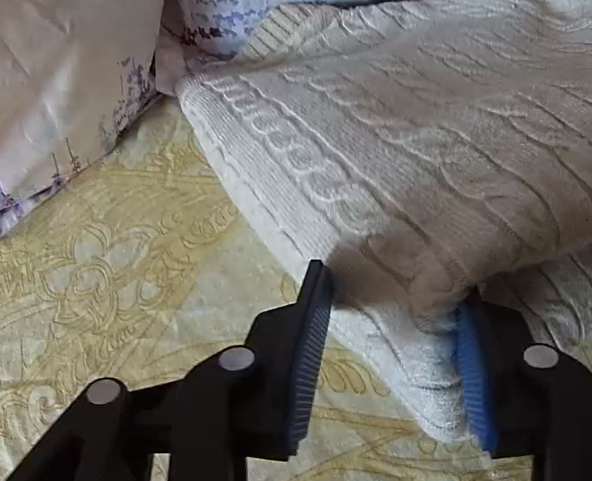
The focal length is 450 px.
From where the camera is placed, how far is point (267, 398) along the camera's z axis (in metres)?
0.079

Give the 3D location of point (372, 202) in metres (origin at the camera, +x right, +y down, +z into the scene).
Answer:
(0.022, -0.011, 0.132)

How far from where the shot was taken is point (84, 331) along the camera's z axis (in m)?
0.205

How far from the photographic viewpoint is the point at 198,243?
0.223 meters

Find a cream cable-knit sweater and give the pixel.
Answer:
(466,139)

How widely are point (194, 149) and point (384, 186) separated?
16.0 centimetres

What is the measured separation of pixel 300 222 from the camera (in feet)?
0.482

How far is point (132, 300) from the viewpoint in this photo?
0.210 m

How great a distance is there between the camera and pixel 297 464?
6.28 inches

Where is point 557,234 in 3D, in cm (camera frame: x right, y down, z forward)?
(7.1, 0.0, 10.9)

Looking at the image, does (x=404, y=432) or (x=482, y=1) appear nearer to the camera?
(x=404, y=432)

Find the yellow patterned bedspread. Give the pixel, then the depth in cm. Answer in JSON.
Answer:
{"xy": [61, 345], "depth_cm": 20.2}

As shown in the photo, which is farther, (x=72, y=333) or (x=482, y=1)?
(x=482, y=1)

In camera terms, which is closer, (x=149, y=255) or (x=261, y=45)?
(x=149, y=255)

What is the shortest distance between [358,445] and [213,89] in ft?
0.593

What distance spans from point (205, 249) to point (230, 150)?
5.3 cm

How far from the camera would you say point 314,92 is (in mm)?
191

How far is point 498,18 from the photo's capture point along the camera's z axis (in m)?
0.226

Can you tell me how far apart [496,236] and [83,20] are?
8.66 inches
